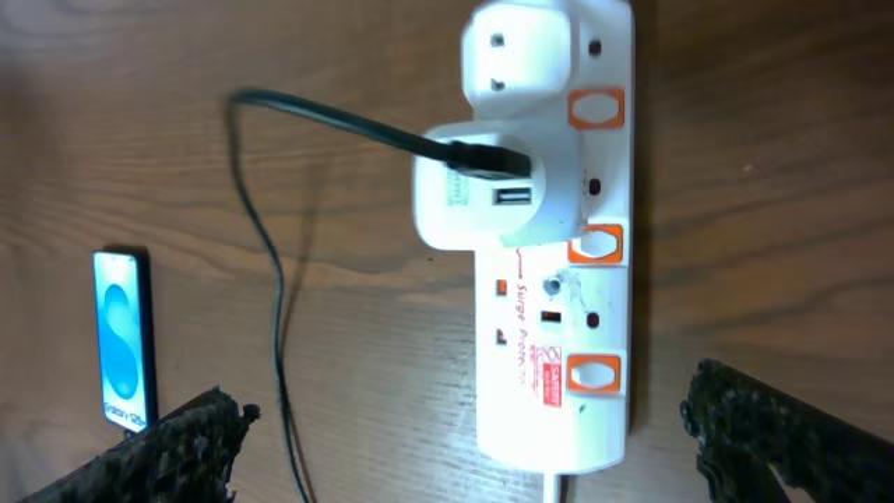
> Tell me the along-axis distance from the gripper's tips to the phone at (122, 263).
26.7 centimeters.
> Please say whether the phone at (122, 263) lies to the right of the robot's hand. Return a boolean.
False
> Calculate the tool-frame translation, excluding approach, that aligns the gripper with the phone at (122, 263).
Left 27.3 centimeters, down 9.7 centimeters.
